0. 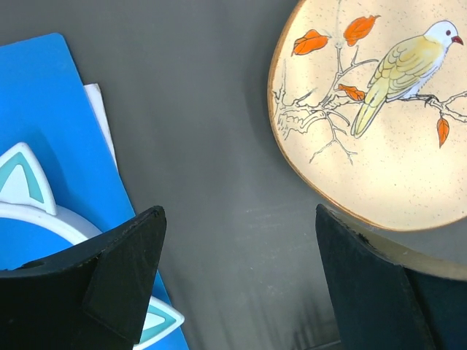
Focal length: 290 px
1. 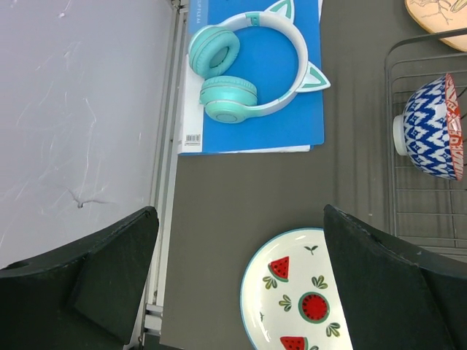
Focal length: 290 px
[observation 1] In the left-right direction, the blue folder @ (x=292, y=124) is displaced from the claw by 8.3cm right.
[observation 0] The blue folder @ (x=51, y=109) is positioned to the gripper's left.
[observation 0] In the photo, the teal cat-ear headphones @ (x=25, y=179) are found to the left of the gripper.
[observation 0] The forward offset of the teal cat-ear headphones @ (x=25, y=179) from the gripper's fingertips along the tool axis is 3.6cm.
